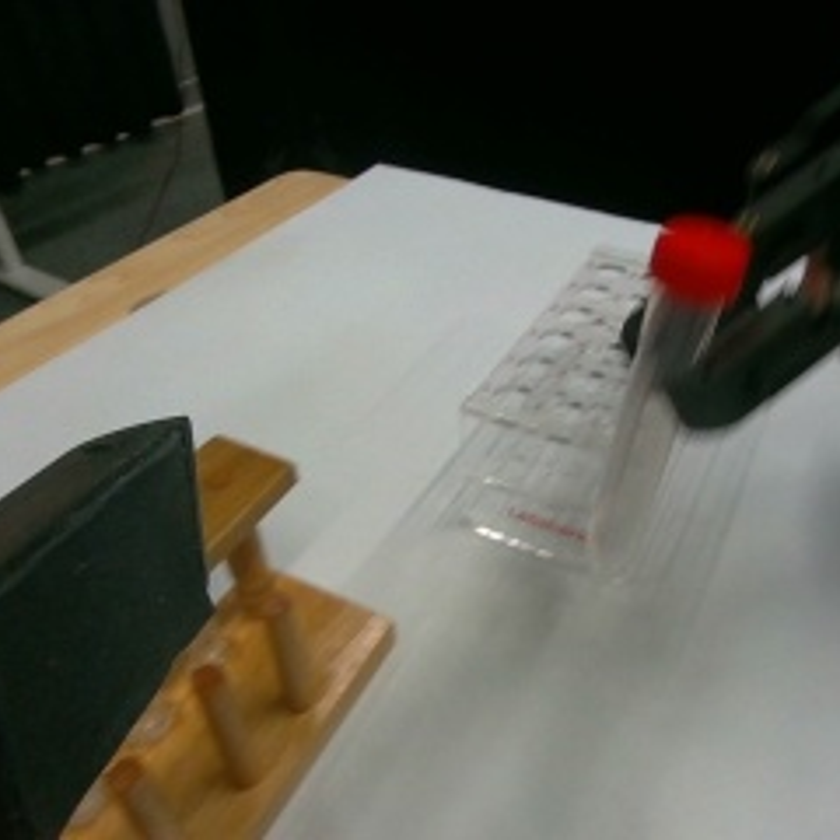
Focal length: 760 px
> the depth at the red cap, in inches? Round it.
7 inches.
